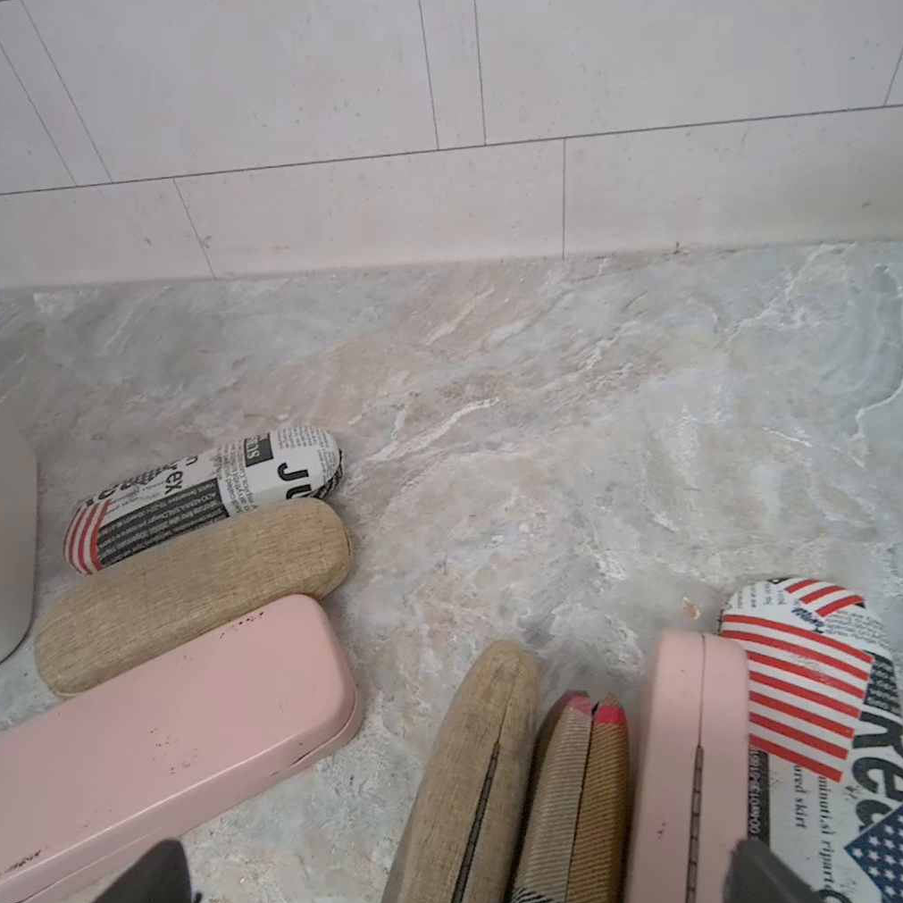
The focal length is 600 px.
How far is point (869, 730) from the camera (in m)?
0.21
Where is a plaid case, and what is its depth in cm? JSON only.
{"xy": [564, 838], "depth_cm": 18.8}
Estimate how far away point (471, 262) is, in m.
0.50
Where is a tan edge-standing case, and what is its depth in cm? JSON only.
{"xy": [473, 790], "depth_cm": 20.0}
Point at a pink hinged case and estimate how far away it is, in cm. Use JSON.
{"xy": [686, 790], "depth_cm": 18.0}
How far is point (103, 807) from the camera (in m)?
0.25
